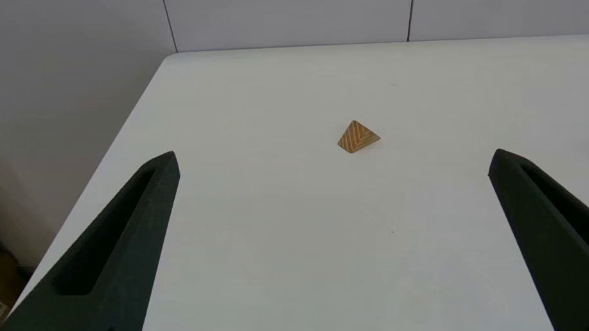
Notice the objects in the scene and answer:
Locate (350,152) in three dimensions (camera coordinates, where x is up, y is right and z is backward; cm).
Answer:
(1.4, 6.4, -47.0)

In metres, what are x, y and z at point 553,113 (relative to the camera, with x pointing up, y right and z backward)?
(0.066, 0.325, -0.508)

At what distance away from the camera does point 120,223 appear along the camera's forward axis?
3.75 inches

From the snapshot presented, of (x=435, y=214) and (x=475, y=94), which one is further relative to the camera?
(x=475, y=94)

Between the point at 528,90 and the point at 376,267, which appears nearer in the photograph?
the point at 376,267

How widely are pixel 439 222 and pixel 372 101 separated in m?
0.229

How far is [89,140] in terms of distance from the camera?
2.806 feet

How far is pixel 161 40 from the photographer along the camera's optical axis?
0.717 meters

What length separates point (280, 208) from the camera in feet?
1.337

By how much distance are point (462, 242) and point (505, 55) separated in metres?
0.416

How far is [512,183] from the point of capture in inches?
4.37

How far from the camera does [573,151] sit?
17.55 inches

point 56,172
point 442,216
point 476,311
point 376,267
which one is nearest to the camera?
point 476,311

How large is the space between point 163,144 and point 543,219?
0.465 meters

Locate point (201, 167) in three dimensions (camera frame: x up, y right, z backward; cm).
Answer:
(-0.3, -10.3, -46.6)

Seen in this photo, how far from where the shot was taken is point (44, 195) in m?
0.969

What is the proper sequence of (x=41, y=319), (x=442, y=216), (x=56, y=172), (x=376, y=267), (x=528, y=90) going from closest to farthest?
(x=41, y=319)
(x=376, y=267)
(x=442, y=216)
(x=528, y=90)
(x=56, y=172)

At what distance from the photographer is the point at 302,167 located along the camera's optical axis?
45.5 cm

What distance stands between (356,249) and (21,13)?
2.243 ft

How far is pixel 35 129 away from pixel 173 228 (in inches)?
24.47

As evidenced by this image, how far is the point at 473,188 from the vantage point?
41.0 centimetres

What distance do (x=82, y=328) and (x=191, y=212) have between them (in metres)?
0.351

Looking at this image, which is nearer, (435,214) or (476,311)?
(476,311)
